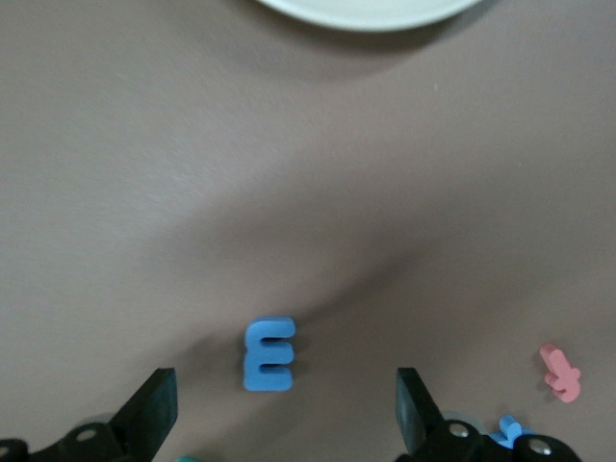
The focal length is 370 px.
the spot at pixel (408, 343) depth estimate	8 inches.
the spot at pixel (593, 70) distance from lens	8 inches.
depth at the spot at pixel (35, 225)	7 inches.
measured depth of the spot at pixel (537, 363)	9 inches.
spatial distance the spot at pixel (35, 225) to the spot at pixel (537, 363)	11 inches.
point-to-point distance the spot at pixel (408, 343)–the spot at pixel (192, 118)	6 inches.
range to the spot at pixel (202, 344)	8 inches.
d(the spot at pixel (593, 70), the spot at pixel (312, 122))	6 inches.
